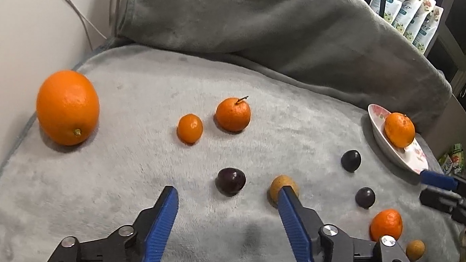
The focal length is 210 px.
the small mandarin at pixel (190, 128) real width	2.5 centimeters
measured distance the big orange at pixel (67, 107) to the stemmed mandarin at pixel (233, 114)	15.6 centimeters
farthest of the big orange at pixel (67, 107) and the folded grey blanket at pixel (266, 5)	the folded grey blanket
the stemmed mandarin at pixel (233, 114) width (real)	4.0 centimeters
